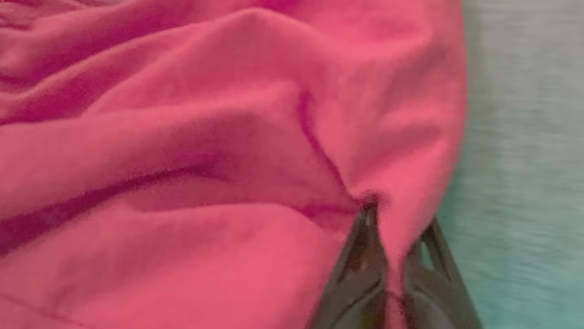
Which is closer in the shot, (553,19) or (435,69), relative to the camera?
(435,69)

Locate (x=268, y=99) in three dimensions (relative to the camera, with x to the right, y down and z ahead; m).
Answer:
(-0.005, -0.016, 0.117)

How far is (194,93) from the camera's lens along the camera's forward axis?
0.428ft

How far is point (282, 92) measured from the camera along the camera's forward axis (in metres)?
0.117

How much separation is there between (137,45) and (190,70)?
0.023m

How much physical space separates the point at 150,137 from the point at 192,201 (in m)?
0.019

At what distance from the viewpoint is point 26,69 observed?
15.9cm

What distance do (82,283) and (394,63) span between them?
95 millimetres

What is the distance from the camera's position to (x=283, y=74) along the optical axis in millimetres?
120

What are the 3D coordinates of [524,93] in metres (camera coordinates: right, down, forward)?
(0.068, -0.021, 0.121)

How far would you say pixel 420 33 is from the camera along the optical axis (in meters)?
0.102

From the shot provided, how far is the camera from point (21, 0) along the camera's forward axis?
0.544ft

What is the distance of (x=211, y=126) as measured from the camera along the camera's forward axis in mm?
121

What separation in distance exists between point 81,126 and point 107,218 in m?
0.026

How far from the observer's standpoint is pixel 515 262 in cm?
10.4

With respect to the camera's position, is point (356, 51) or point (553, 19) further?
point (553, 19)

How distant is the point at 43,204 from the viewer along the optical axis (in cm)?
13.2

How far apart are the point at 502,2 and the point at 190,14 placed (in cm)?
9.9

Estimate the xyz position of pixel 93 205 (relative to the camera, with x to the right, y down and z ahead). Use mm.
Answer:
(-53, 11, 135)

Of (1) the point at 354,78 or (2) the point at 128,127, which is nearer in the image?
(1) the point at 354,78

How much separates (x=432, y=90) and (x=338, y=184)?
3.3 cm
